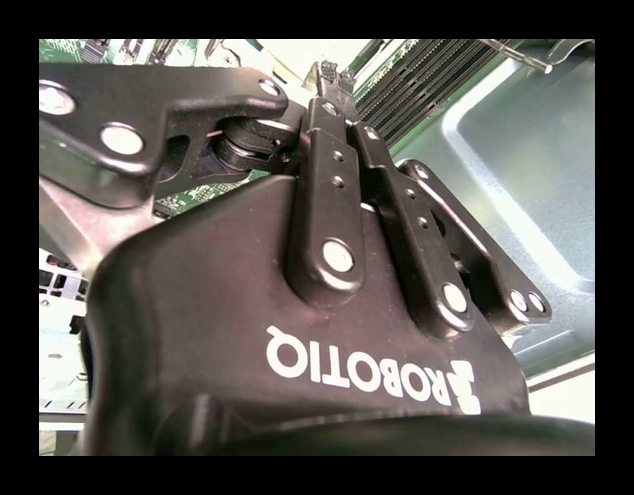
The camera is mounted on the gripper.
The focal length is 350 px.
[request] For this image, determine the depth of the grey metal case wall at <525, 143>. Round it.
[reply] 17 centimeters
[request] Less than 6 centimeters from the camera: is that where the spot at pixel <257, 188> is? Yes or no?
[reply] No
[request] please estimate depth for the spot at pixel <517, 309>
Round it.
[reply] 9 centimeters
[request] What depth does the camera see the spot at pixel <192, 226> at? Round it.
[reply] 7 centimeters
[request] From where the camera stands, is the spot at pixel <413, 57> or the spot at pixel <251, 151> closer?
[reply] The spot at pixel <251, 151>
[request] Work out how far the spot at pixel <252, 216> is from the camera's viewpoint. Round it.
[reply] 8 centimeters
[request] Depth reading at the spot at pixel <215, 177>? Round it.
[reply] 12 centimeters
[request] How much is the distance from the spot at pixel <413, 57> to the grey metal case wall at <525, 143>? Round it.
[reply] 7 centimeters
